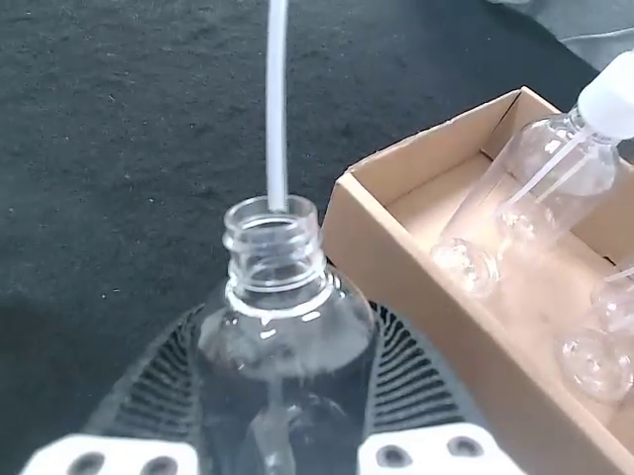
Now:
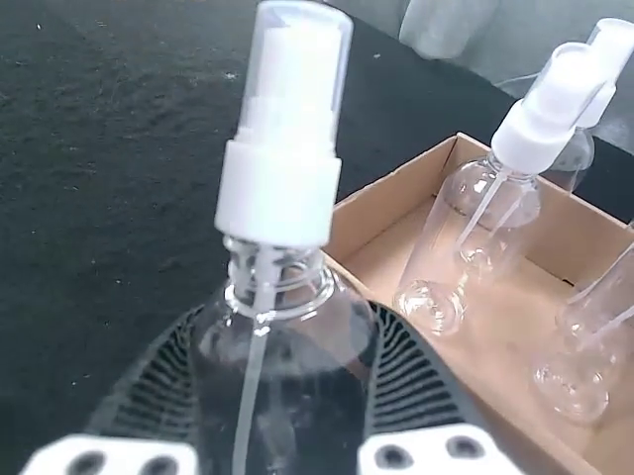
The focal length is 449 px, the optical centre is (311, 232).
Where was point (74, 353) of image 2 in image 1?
[104, 266]
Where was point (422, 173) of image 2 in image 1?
[476, 126]
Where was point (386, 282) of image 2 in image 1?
[422, 236]
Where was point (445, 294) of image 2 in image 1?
[482, 256]
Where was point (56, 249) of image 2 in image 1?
[90, 159]
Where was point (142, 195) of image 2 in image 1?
[179, 113]
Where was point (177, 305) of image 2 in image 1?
[209, 231]
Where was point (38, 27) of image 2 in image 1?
out of view
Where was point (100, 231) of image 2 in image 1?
[135, 145]
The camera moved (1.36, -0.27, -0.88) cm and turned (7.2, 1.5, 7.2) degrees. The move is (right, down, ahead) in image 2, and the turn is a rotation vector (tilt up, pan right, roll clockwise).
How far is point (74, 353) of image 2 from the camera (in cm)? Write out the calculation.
Same point in image 1: (104, 266)
Lens distortion: small
With the camera's turn undone = (104, 266) rotated by (-7.2, -1.5, -7.2) degrees = (95, 352)
Disparity in x = 95 - 74 = 21 px
Pixels from centre = 95 - 311 = -216 px
Depth = (focal length * move right - pixels from centre * move ahead) / disparity = (449 * 1.36 - (-216) * (-0.88)) / 21 = (610.64 - 190.08) / 21 = 420.56 / 21 = 20.0 cm
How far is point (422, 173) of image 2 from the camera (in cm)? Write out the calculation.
Same point in image 1: (476, 126)
Lens distortion: small
With the camera's turn undone = (476, 126) rotated by (-7.2, -1.5, -7.2) degrees = (448, 166)
Disparity in x = 448 - 422 = 26 px
Pixels from centre = 448 - 311 = 137 px
Depth = (focal length * move right - pixels from centre * move ahead) / disparity = (449 * 1.36 - 137 * (-0.88)) / 26 = (610.64 - (-120.56)) / 26 = 731.2 / 26 = 28.1 cm
